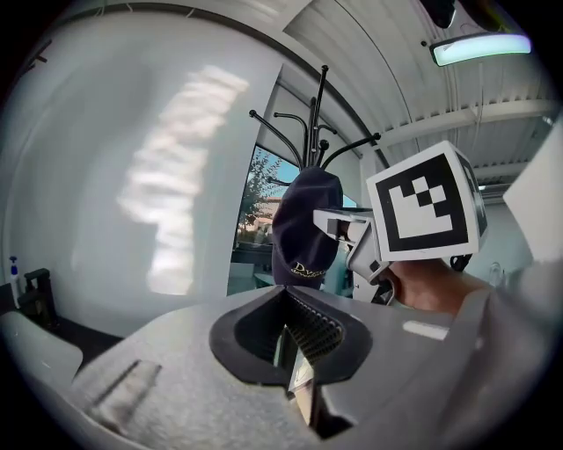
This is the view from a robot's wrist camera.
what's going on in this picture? a fisheye view from a gripper shows a bright room with a white wall, a dark coat rack and a dark cap, with someone's hand near another gripper that has a black and white marker on it.
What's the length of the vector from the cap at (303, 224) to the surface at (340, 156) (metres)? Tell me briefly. ~1.526 m
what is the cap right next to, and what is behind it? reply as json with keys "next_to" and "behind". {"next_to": "a gripper with a marker cube", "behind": "a window"}
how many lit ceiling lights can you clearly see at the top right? there's one clearly lit light at the top right.
